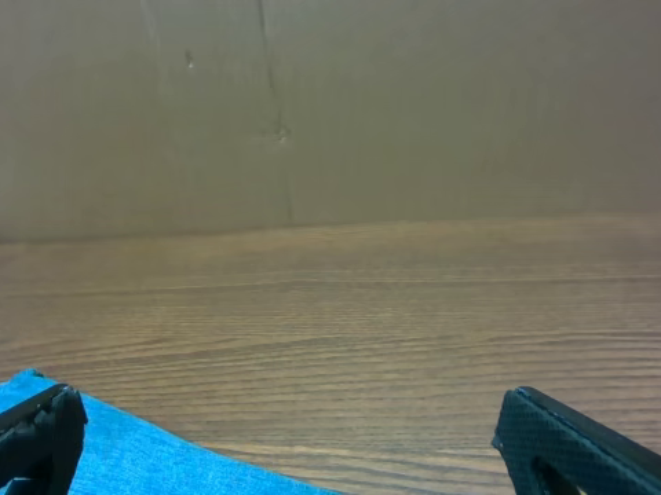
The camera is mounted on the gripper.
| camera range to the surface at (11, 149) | 61.0 centimetres |
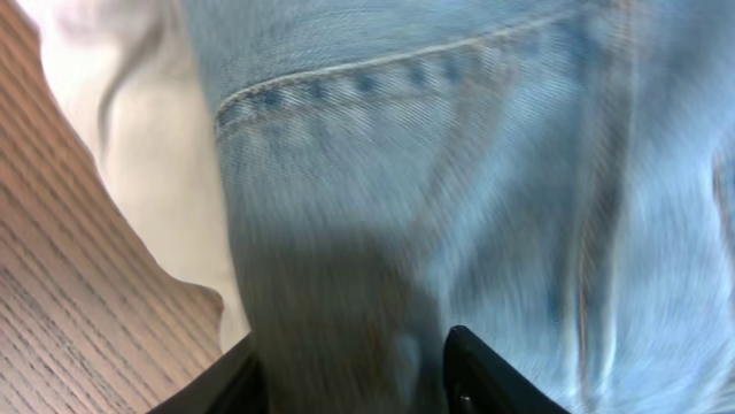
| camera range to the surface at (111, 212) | 16.3 centimetres |
